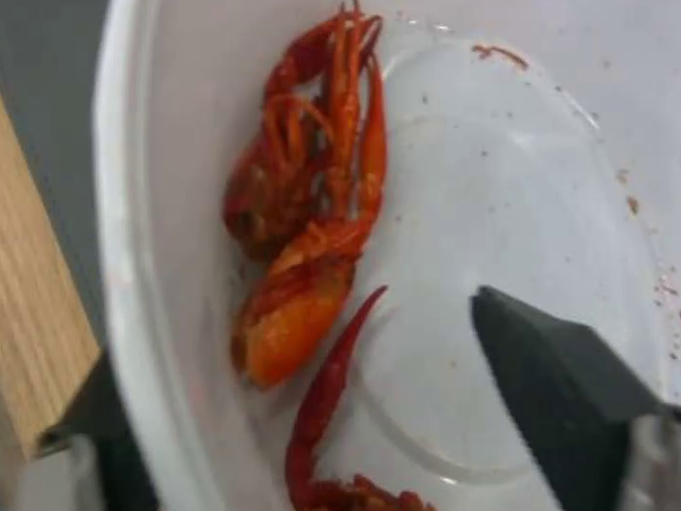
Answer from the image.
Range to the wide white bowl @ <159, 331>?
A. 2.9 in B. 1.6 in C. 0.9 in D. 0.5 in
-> A
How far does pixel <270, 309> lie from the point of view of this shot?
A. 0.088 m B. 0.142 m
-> B
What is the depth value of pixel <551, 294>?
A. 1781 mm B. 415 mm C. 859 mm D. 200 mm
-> D
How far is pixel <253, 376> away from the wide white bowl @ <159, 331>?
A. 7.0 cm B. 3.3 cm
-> A
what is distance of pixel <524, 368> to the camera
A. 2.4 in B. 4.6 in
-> B
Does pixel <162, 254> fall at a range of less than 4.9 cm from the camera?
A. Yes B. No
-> B
